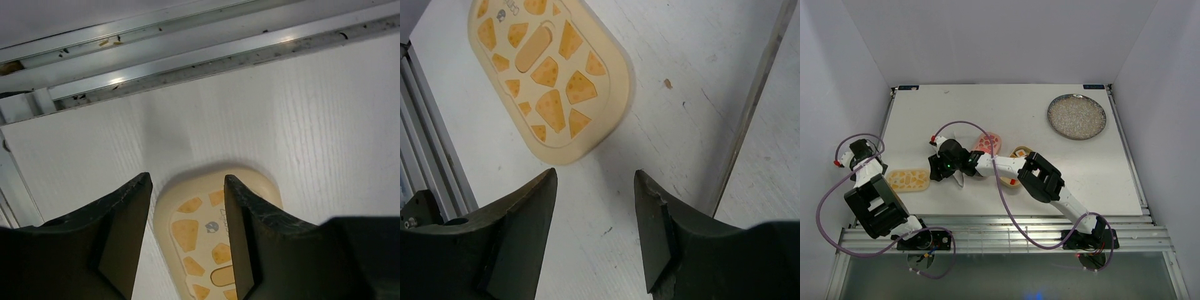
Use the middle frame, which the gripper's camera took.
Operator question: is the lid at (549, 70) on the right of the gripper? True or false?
false
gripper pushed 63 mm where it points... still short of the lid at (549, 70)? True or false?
true
